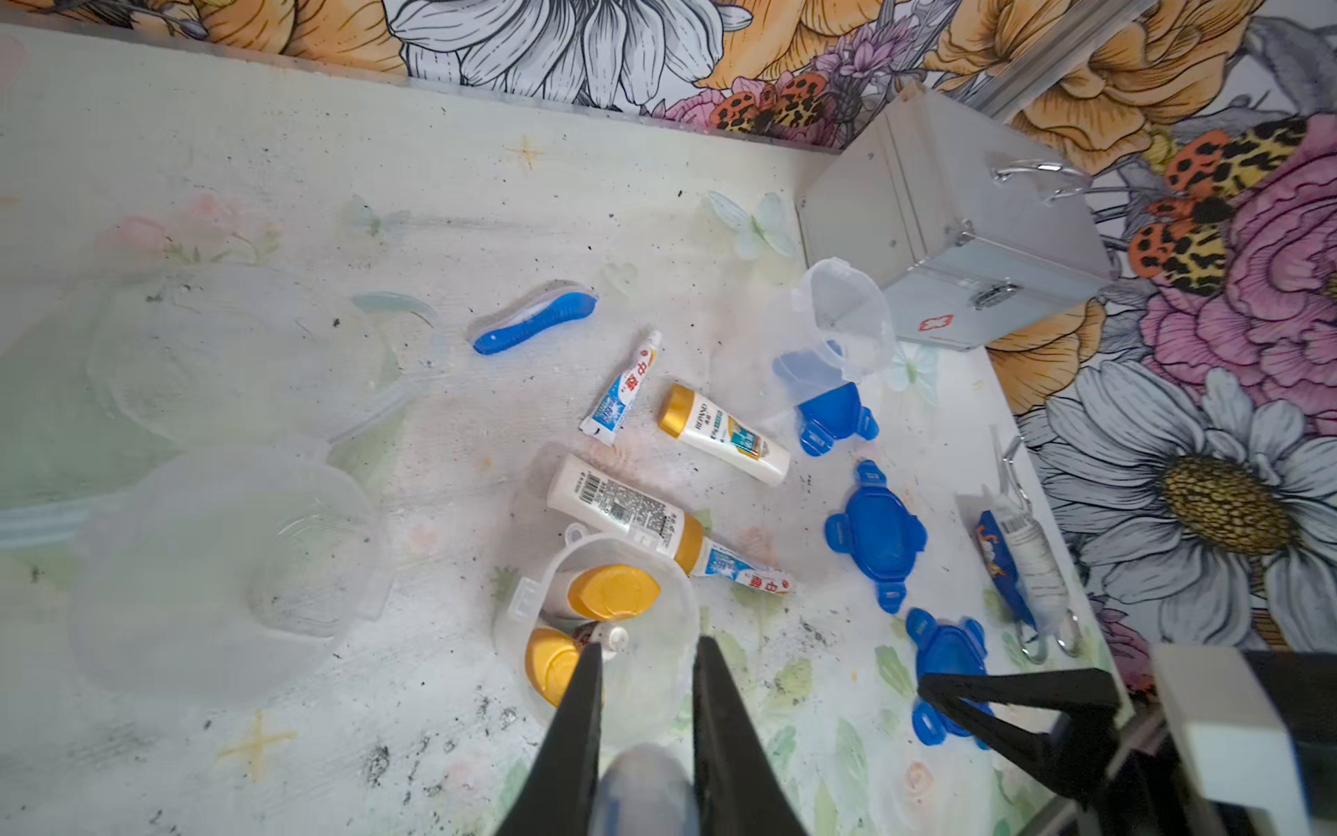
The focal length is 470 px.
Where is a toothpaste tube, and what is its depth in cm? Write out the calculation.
Position in the image: (601, 425)
Edges: (594, 438), (642, 342)
Apparent size = sqrt((642 - 594)**2 + (438 - 342)**2) = 107 px
Actual size ~ 8.5 cm
Depth = focal length * actual size / apparent size = 470 * 8.5 / 107 = 37.3 cm
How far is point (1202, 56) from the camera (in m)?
0.474
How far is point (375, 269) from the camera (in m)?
0.335
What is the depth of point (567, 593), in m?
0.220
